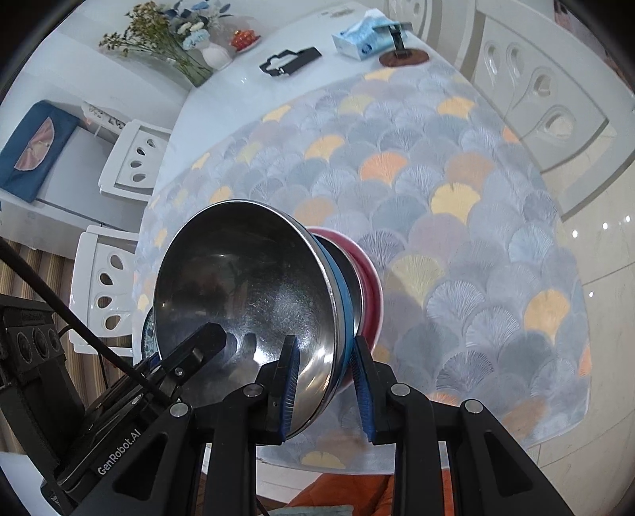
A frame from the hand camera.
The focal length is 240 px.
measured depth of the spot at (491,325) - 6.9 inches
measured depth of the spot at (432,274) - 8.3 inches
measured depth of the spot at (171,110) - 26.6 inches
measured depth of the spot at (332,216) - 10.6 inches
measured depth of the spot at (470,156) - 8.1 inches
